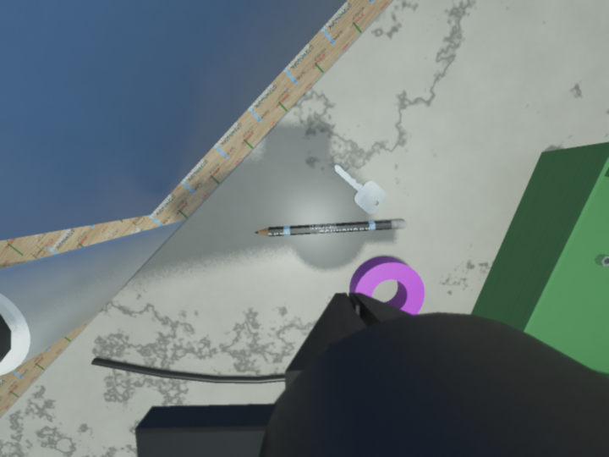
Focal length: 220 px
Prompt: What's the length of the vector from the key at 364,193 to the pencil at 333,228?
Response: 4.1 centimeters

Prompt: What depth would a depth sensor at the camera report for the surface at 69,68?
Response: 30.8 centimeters

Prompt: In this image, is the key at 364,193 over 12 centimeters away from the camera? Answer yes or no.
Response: Yes

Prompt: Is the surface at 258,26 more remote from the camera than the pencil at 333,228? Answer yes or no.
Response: Yes

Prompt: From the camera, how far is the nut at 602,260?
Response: 21.1 centimeters

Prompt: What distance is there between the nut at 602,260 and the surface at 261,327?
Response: 33.3 centimeters

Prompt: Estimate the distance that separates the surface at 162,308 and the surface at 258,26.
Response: 65.3 centimeters

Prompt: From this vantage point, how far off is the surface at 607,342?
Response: 23.3 centimeters

